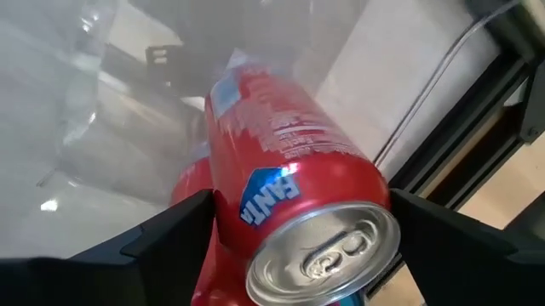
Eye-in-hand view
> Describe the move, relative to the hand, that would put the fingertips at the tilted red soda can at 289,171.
left 1 cm, up 2 cm, back 2 cm
